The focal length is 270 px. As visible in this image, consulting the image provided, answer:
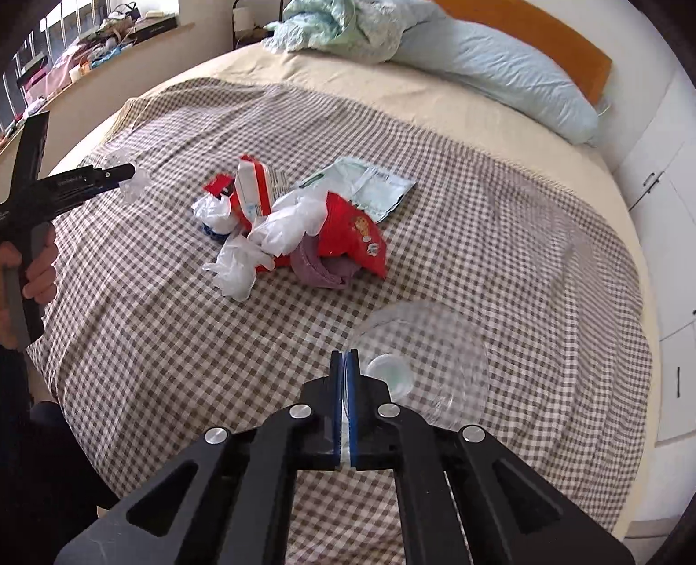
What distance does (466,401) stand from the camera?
0.829 ft

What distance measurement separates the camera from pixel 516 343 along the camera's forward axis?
0.29 metres

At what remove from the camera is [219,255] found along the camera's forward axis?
273mm

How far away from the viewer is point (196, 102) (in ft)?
1.53

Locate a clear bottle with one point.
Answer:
[439, 362]

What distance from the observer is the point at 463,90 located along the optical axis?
725 mm

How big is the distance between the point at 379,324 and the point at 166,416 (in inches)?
9.51

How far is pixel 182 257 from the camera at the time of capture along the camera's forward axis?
11.21 inches

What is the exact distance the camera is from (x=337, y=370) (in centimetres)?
10.7

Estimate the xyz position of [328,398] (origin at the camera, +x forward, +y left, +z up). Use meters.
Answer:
(0.089, 0.007, -0.041)

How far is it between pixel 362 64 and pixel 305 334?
0.95 m

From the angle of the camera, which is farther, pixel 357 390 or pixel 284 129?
pixel 284 129

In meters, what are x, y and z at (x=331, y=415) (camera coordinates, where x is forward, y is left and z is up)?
(0.082, 0.006, -0.044)

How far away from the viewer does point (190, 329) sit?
24.8 cm

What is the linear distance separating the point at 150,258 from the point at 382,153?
0.40 metres

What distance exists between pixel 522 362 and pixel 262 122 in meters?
0.59

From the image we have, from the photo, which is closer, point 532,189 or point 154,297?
point 154,297

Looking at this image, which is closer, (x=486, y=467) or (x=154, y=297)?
(x=486, y=467)
